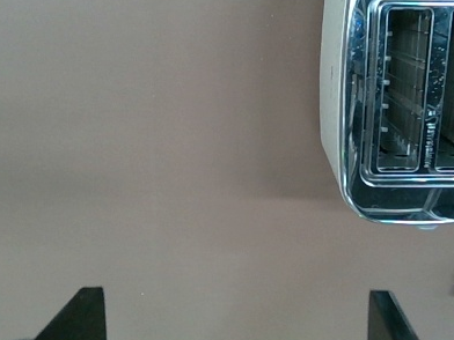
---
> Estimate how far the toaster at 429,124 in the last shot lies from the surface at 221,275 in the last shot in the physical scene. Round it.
38 cm
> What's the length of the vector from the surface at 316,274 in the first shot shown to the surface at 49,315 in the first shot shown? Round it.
39 cm
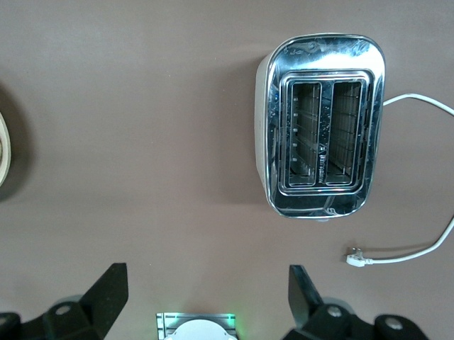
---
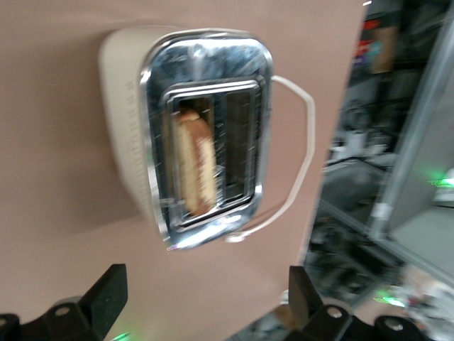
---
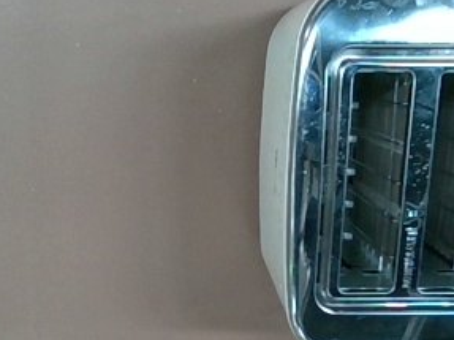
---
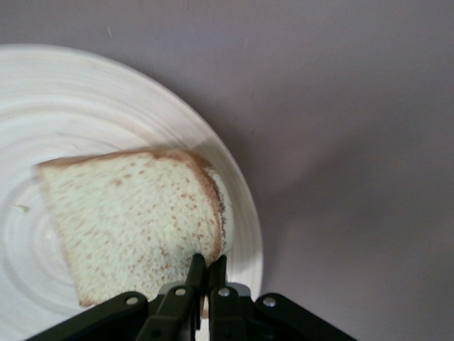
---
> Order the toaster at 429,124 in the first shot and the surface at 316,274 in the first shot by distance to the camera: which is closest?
the toaster at 429,124 in the first shot
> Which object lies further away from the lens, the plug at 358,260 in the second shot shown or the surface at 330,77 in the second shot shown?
the plug at 358,260 in the second shot shown
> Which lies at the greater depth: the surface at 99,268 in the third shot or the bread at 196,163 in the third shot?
the surface at 99,268 in the third shot
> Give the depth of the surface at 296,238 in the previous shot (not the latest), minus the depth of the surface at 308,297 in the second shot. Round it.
27 cm
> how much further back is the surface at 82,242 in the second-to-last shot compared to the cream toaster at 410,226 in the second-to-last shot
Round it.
18 cm
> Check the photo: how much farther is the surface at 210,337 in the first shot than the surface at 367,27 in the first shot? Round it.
34 cm
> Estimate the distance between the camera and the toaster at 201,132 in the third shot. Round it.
26 cm
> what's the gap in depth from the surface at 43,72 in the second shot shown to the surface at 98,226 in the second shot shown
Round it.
10 cm
